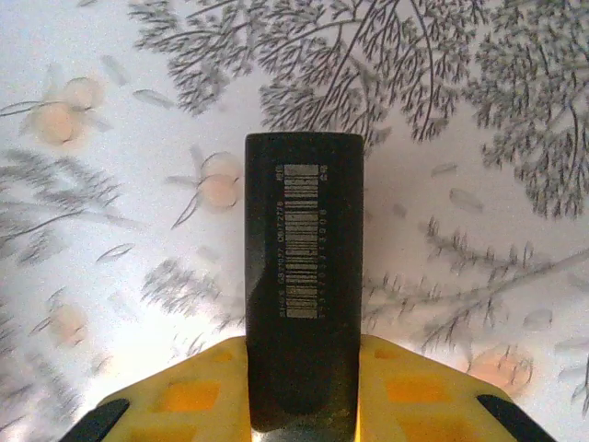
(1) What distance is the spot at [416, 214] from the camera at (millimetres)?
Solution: 91 mm
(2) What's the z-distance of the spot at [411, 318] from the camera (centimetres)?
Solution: 9.8 cm
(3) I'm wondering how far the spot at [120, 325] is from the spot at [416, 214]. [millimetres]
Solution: 93 mm
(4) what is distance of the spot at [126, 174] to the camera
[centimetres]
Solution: 9.7 cm
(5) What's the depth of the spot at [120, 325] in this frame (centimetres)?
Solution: 11.0 cm
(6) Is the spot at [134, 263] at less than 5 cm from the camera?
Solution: no
